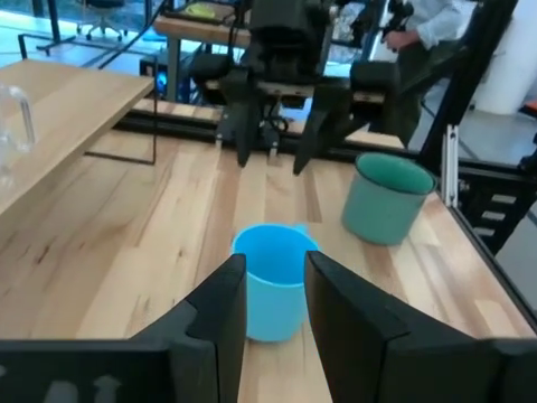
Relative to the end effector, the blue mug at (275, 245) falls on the right.
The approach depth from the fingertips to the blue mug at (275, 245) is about 241 mm.
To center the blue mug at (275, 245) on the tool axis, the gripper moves 25 mm right and 111 mm down.
